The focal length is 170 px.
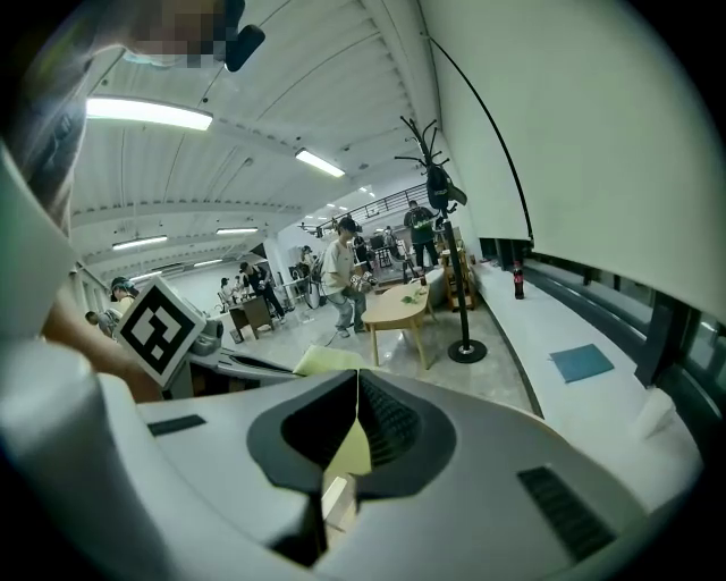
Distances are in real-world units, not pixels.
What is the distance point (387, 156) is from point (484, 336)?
3.733m

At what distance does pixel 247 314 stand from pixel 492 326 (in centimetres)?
371.6

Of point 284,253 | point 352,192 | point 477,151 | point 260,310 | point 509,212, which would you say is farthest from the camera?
point 284,253

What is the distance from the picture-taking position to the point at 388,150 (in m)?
2.881

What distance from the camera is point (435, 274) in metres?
2.233

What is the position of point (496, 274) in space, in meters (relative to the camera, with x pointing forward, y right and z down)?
(1.530, 1.417, -0.146)

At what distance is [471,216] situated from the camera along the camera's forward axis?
2223mm

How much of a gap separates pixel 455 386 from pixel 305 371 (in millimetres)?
1092

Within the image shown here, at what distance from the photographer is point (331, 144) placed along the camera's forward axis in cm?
234.6

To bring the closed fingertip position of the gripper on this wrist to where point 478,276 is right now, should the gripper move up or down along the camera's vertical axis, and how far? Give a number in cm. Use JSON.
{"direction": "up", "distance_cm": 19.3}

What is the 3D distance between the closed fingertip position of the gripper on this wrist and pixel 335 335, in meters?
2.229

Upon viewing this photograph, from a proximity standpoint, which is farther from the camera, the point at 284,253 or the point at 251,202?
the point at 284,253

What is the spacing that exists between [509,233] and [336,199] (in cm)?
404.7

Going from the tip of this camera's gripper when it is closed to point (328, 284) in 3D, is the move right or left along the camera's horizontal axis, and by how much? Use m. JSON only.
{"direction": "left", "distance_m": 0.360}

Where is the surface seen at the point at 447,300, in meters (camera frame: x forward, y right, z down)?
(2.225, 1.193, 0.168)

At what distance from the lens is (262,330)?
135.52 inches

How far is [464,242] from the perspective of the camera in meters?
2.407

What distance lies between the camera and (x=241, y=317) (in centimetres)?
317.5

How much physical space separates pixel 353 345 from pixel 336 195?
12.534 feet

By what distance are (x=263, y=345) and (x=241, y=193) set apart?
9.721 feet

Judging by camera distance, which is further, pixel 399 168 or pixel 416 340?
pixel 399 168

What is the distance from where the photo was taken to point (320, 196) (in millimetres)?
4265

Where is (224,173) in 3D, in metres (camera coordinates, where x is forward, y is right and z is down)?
(2.003, -2.186, -1.837)

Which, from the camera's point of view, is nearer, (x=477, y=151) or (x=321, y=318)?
(x=477, y=151)

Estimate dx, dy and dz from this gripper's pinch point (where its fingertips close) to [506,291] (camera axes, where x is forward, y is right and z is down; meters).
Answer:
(0.986, 1.125, -0.029)

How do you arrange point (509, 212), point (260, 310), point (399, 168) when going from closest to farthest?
point (509, 212) < point (260, 310) < point (399, 168)

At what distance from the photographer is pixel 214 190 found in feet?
7.479
